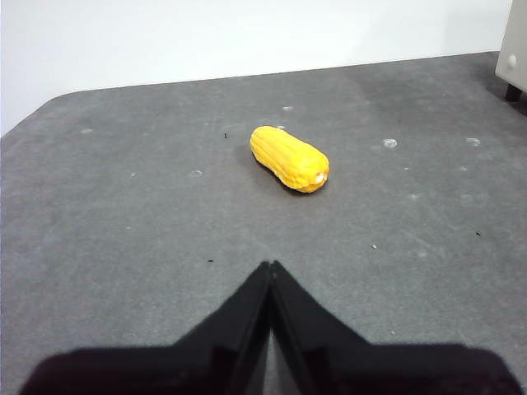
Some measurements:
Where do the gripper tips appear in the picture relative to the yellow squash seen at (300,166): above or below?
Below
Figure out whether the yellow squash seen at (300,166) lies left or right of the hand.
Right
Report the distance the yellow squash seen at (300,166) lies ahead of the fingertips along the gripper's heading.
0.233 metres
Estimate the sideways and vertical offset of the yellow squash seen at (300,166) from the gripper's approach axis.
Right by 0.028 metres, then down by 0.024 metres
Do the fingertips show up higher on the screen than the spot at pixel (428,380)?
Yes
